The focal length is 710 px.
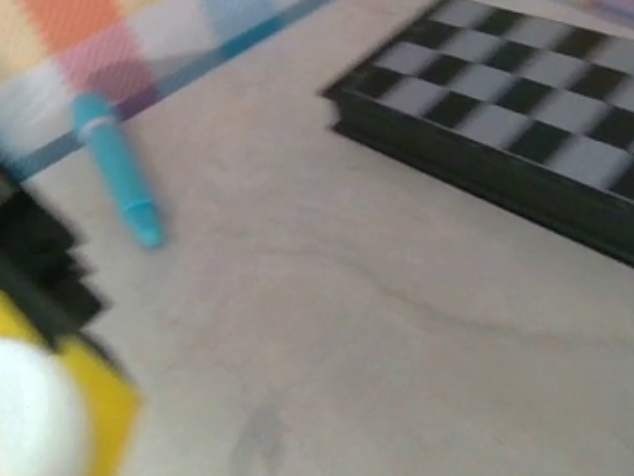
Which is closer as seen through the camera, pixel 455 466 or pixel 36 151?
pixel 455 466

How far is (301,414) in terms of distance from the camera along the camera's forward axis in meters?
0.458

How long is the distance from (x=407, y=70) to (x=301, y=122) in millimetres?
115

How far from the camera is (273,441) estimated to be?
0.449m

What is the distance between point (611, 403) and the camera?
1.359 feet

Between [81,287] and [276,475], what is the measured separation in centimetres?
24.7

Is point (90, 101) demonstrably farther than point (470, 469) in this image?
Yes

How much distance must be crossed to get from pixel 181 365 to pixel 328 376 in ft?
0.360

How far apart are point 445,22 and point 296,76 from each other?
0.162 m

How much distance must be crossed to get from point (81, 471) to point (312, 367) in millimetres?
350

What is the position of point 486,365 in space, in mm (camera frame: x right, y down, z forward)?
(106, 80, 450)

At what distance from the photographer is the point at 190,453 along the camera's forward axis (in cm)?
45.7

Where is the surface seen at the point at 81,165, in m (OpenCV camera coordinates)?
(-0.240, -0.074, 0.707)

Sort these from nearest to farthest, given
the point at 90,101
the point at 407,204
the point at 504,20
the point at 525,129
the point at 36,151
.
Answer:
the point at 525,129
the point at 407,204
the point at 504,20
the point at 90,101
the point at 36,151

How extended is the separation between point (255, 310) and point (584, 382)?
22.9 cm

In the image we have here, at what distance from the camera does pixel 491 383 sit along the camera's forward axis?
441mm

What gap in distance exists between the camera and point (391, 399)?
1.473ft

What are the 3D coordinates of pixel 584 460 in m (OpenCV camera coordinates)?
(0.148, 0.123, 0.397)

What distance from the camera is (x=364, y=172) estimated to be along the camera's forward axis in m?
0.598

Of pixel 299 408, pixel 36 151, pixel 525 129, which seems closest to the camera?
pixel 299 408

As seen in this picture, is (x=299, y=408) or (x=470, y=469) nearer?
(x=470, y=469)

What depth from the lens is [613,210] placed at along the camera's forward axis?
45.7 centimetres

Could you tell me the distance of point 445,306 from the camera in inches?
19.16
